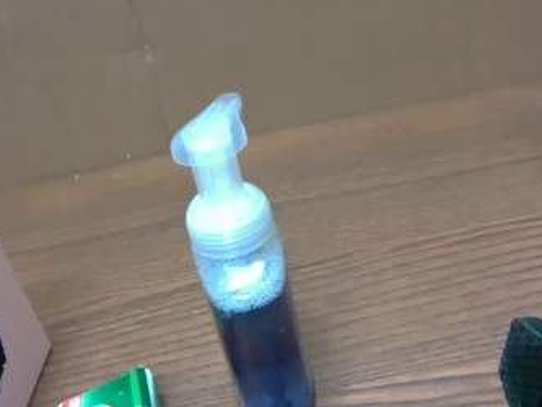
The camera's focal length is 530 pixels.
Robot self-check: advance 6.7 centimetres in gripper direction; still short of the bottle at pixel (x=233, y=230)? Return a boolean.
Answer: True
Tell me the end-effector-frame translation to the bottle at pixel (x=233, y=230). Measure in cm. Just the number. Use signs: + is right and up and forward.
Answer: -0.6, -5.9, 13.0
